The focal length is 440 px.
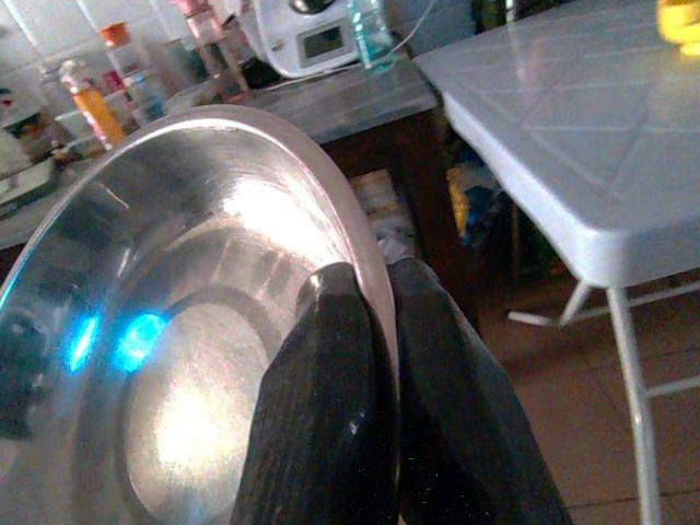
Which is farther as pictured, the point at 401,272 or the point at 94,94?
the point at 94,94

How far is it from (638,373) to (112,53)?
1215mm

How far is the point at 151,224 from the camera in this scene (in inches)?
6.39

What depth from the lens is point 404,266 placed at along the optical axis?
8.8cm

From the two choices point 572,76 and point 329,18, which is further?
point 329,18

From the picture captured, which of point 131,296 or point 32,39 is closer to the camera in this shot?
point 131,296

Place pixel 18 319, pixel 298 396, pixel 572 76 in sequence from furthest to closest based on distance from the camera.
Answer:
pixel 572 76 > pixel 18 319 > pixel 298 396

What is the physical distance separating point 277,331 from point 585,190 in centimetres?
25.7

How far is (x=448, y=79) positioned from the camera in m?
0.65

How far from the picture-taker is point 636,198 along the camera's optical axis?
0.902 feet

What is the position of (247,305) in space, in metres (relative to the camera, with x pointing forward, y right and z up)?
(0.142, -0.032, -0.016)

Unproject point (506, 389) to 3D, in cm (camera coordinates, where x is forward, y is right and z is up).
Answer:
(6.2, 2.2, -1.9)

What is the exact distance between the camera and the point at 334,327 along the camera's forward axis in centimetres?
6.8

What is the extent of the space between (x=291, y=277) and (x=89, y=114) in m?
1.01

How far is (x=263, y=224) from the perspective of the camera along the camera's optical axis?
0.14 metres

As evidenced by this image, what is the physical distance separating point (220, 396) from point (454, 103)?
511mm

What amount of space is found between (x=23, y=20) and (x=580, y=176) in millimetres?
1373

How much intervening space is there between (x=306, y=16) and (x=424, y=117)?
1.645 ft

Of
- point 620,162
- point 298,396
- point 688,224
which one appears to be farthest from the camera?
point 620,162

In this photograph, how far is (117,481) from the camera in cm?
14.7

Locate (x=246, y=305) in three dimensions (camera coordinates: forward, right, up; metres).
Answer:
(0.142, -0.033, -0.016)

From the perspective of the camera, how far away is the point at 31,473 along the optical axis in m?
0.14

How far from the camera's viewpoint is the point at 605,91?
16.85 inches
